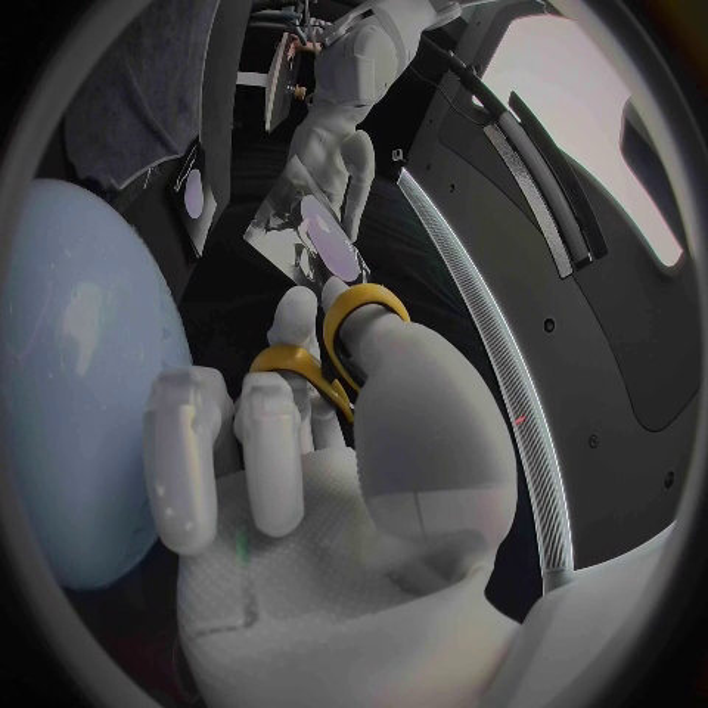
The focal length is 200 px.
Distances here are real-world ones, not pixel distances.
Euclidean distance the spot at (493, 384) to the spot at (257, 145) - 9.4 ft.
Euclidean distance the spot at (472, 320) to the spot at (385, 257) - 2.8 ft.
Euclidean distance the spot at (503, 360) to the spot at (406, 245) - 3.5 ft.
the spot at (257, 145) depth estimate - 5.1 ft.
